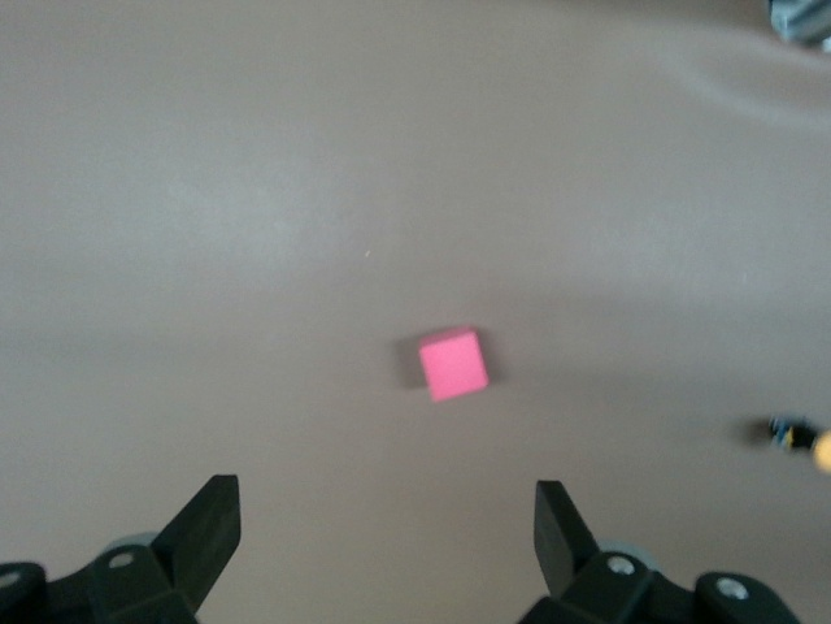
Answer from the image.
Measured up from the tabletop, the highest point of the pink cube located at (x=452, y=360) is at 58 millimeters.
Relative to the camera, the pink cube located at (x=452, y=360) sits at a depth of 528 millimeters.
